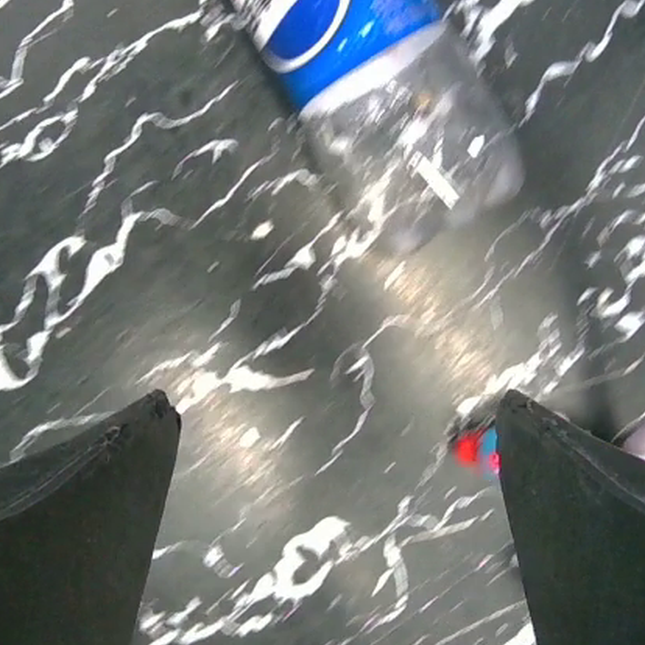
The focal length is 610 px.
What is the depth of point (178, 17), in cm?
24.9
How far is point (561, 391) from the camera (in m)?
0.27
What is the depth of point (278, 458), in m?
0.27
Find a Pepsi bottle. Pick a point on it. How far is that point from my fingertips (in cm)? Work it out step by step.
Where the fingertips would meet: pixel (334, 405), depth ≈ 14.9 cm
Pepsi bottle: pixel (410, 134), depth ≈ 21.4 cm
Ahead = object depth − fingertip depth = 21.4 − 14.9 = 6.5 cm
Right of the fingertips ≈ 2.6 cm
Down from the fingertips ≈ -8.6 cm
Straight-line distance = √(ahead² + right² + down²) = √(6.5² + 2.6² + (-8.6)²) = 11.1 cm
